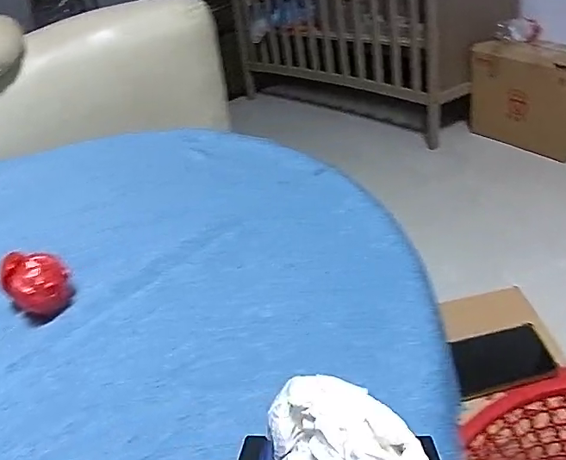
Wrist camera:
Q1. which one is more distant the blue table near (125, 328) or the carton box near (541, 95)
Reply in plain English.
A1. The carton box is further away.

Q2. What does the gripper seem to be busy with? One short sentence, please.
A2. It seems to be holding or moving a crumpled white item over the table.

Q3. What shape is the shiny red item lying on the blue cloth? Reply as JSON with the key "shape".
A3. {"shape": "roughly round"}

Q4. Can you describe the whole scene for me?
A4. A rounded table covered in blue fabric fills much of the view, with a shiny red crumpled ball on it and a crumpled white item at the gripper. Behind it are a cream padded seat, a slatted wooden crib and a cardboard box on a pale floor. A red basket and a flat black object on cardboard are at the lower right.

